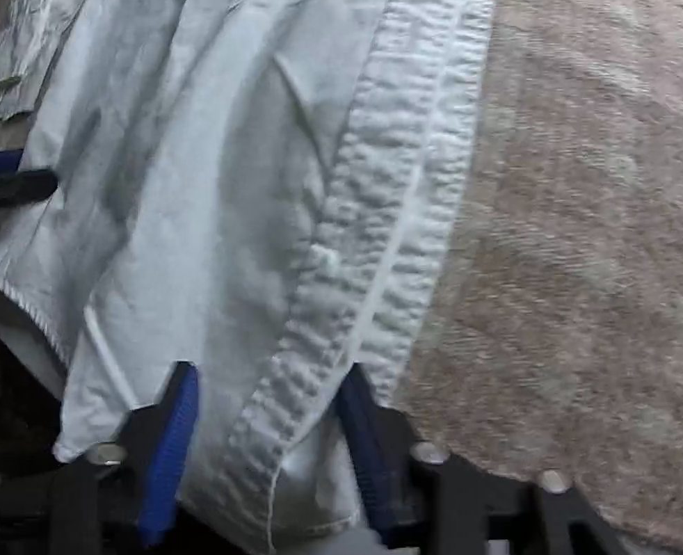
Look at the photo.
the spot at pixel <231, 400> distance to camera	4.3 in
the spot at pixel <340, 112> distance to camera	4.1 in
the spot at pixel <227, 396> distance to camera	4.3 in
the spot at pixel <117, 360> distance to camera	4.3 in
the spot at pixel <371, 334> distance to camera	4.1 in
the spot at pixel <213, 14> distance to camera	5.0 in
